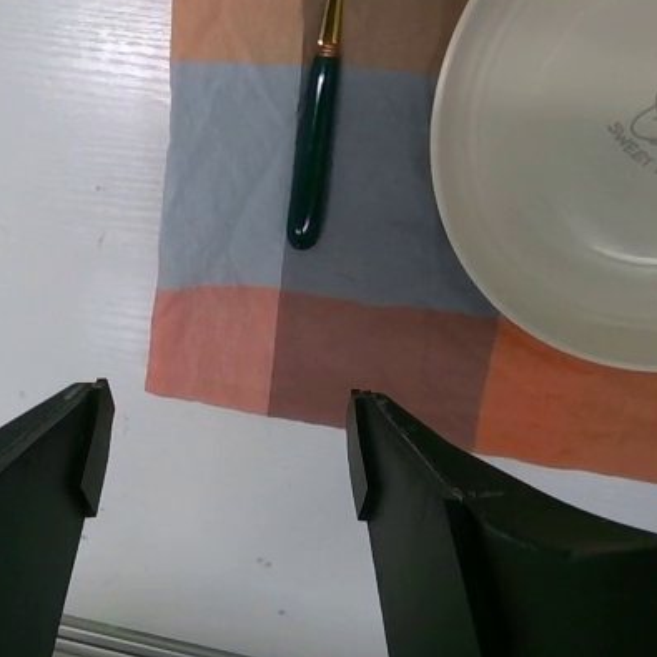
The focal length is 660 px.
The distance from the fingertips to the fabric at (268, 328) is 17.3 centimeters.
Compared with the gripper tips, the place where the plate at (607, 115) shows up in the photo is higher.
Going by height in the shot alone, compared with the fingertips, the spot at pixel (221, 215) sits higher.
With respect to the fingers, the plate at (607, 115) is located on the right.
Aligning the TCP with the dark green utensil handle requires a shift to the right.
